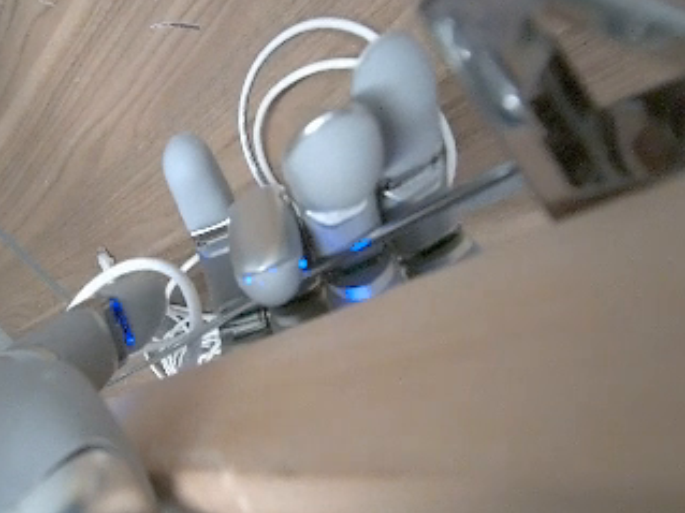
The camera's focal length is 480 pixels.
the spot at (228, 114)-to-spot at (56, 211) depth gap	11.0 cm
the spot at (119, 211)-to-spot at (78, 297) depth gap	10.4 cm
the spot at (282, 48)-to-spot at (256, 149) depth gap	4.8 cm
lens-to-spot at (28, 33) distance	33.7 cm
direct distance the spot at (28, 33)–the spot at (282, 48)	21.2 cm
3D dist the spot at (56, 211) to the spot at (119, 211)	8.9 cm
